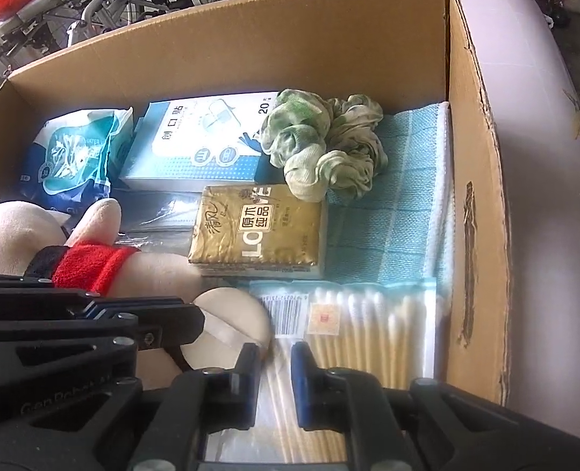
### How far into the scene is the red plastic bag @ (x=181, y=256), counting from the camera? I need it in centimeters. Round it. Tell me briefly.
The camera can't see the red plastic bag from here.

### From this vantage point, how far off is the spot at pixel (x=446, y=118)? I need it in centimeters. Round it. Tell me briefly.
About 22 cm.

